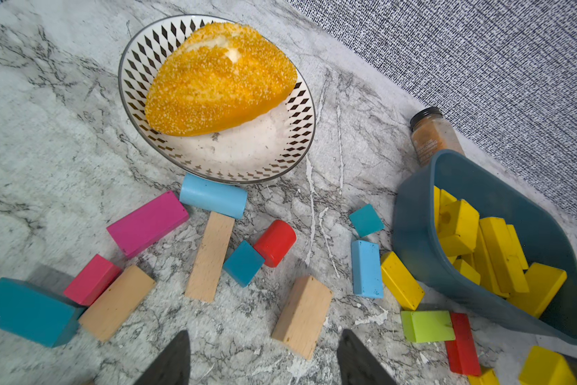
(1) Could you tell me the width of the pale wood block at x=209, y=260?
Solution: about 1.0 in
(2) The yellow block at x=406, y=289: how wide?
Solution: about 1.2 in
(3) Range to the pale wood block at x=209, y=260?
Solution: about 8.0 in
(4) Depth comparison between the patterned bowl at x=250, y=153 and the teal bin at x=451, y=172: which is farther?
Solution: the teal bin
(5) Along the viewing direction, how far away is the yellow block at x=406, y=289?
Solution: about 10.2 in
